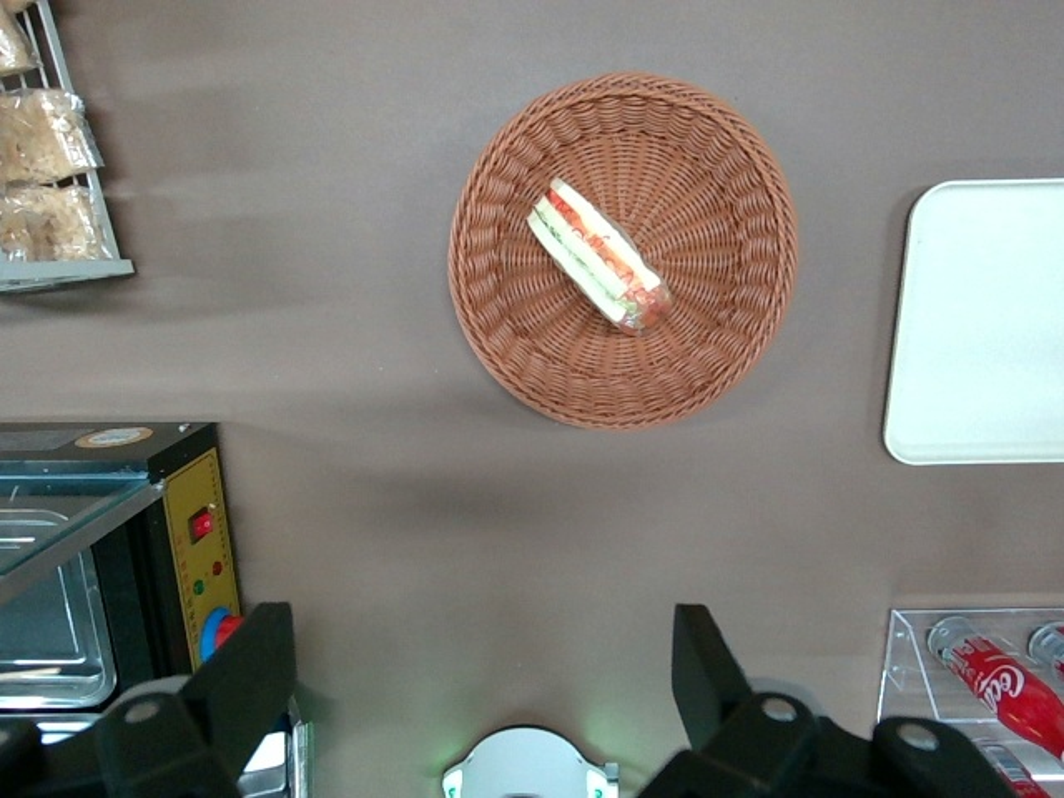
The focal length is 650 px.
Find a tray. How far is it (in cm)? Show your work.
Position in the image: (976, 373)
Opposite edges: (974, 182), (974, 463)
Size in the image = 463 - 182 = 281 px
Physical size ≈ 26.7 cm
Distance from the camera = focal length * physical size / size in the image = 650 * 26.7 / 281 = 61.8 cm
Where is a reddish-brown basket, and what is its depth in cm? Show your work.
Position in the image: (649, 145)
Opposite edges: (622, 73), (622, 428)
Size in the image = 428 - 73 = 355 px
Physical size ≈ 29.1 cm
Distance from the camera = focal length * physical size / size in the image = 650 * 29.1 / 355 = 53.3 cm
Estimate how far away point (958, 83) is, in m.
0.55
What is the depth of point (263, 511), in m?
0.67
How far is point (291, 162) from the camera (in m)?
0.58
